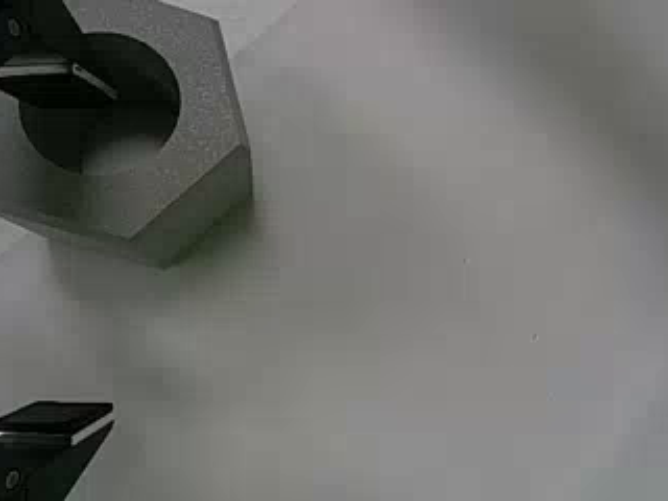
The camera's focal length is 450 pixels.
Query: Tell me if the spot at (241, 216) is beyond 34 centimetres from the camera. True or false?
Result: false
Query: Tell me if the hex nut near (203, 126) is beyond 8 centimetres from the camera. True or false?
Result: true
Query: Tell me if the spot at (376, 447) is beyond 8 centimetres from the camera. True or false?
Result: true
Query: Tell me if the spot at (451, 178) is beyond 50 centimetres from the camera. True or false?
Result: false
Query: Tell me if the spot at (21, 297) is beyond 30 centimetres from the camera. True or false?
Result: false
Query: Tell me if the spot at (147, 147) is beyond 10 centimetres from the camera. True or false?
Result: true
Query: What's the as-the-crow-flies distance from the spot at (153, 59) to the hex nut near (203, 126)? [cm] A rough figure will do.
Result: 4 centimetres
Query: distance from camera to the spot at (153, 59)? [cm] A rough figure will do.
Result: 16 centimetres
